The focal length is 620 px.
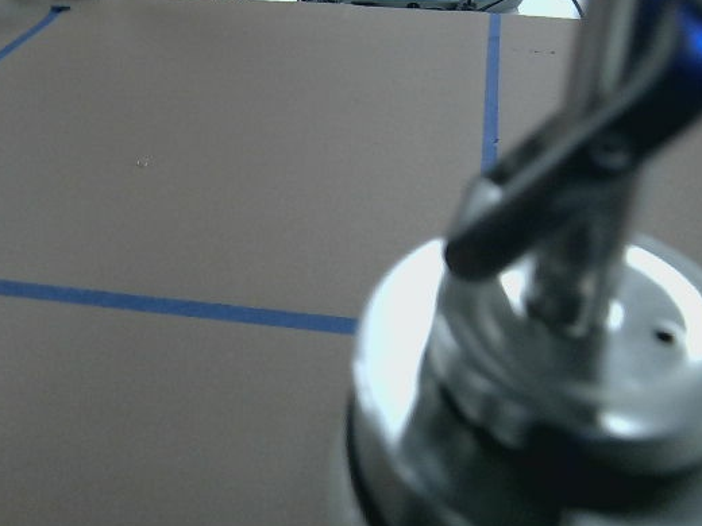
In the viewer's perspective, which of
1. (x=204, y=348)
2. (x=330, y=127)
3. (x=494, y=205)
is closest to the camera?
(x=494, y=205)

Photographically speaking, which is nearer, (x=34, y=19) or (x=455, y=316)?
(x=455, y=316)

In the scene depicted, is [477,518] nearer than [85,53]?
Yes

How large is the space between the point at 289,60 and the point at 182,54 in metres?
0.089

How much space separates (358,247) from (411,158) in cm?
9.3

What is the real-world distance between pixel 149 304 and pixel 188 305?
0.76 inches

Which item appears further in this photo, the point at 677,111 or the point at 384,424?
the point at 384,424

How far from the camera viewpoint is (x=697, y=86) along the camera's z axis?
0.096 metres

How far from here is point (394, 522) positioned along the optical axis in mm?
153

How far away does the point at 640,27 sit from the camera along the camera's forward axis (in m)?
0.099

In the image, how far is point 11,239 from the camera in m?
0.346

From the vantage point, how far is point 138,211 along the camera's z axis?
0.364 meters

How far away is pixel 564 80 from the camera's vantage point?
18.79 inches

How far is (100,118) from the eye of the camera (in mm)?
442

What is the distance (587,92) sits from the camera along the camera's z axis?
0.357 feet

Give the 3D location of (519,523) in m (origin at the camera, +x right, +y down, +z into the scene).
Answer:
(0.036, 0.056, 0.133)

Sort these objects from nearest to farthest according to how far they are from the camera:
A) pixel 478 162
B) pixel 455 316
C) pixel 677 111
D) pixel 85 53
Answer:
pixel 677 111
pixel 455 316
pixel 478 162
pixel 85 53

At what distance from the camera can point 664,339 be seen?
0.139 metres

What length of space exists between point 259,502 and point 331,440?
0.036 meters

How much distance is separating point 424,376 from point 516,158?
61 millimetres

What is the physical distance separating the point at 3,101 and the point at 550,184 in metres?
0.462

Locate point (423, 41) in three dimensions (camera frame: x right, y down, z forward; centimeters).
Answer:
(6.2, -19.0, 53.1)

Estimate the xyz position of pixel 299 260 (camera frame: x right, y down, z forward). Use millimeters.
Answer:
(-27, -1, 329)
